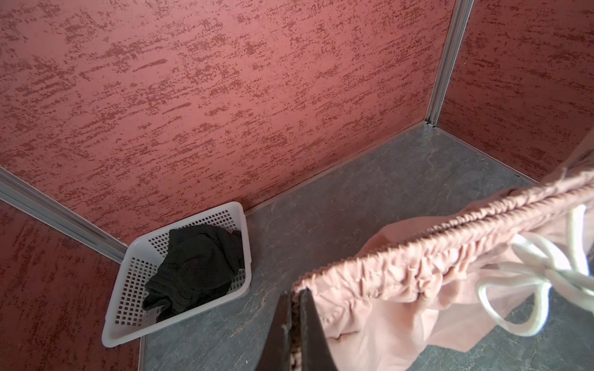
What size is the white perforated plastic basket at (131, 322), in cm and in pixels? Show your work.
True size ≈ 35.9 cm
Edge pixels: (110, 298), (249, 242)
Size in the image = √((249 - 110)² + (298 - 242)²) = 150 px
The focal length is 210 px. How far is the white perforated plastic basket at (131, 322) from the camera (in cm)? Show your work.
Distance from the camera = focal length · true size / size in the image = 210 · 35.9 / 150 = 50.3 cm
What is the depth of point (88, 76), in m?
0.383
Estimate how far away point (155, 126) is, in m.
0.478
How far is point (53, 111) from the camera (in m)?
0.393
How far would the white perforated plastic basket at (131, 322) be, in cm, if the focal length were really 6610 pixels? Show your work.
Distance from the camera = focal length · true size / size in the image = 6610 · 35.9 / 150 = 1582.0 cm
